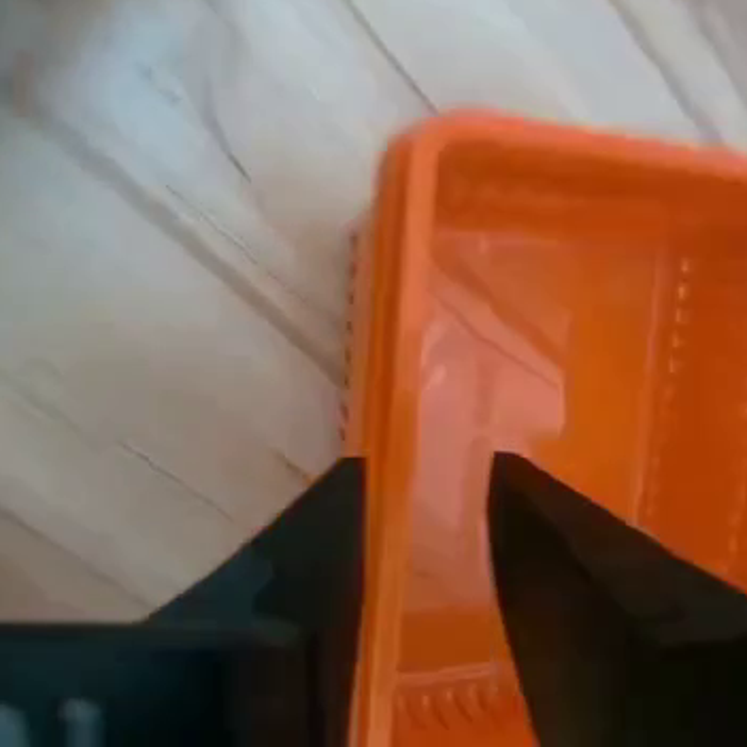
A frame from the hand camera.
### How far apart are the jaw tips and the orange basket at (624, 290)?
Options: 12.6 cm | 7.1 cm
12.6 cm

